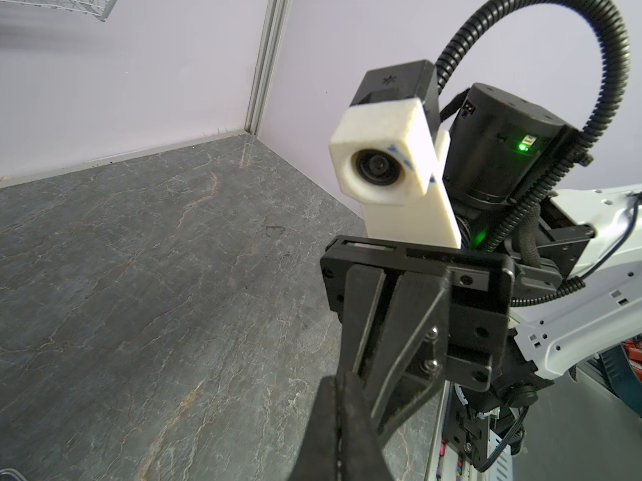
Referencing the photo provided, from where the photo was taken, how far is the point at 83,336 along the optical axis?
34.2 cm

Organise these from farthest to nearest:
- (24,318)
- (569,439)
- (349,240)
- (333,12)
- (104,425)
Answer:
(333,12) > (569,439) > (24,318) > (104,425) > (349,240)

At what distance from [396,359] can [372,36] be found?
683mm

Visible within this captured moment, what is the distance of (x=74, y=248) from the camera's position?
40.7 cm

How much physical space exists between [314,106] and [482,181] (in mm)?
636

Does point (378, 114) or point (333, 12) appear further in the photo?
point (333, 12)

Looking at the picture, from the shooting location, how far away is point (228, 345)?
392 millimetres

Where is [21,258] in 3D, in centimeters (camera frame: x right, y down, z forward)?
(-38.1, 2.2, 37.4)

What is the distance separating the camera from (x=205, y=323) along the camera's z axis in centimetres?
40.1

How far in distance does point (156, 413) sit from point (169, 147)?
1.675ft

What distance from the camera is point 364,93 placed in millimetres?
105

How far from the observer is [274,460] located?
1.067ft

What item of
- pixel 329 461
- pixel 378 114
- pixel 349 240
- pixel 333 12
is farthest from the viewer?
pixel 333 12

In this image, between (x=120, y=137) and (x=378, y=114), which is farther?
(x=120, y=137)

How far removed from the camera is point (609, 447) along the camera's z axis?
0.508 m

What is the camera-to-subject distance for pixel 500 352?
0.457 ft

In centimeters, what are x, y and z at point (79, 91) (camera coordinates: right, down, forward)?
(-39.3, -22.8, 46.9)

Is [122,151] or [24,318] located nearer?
[24,318]

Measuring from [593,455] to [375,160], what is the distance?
2.379 ft

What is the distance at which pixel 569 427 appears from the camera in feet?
1.657

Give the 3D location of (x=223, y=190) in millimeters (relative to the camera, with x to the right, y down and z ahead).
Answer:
(-206, -100, 602)

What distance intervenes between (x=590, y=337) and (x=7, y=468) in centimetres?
60.5

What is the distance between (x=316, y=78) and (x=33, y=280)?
2.113ft
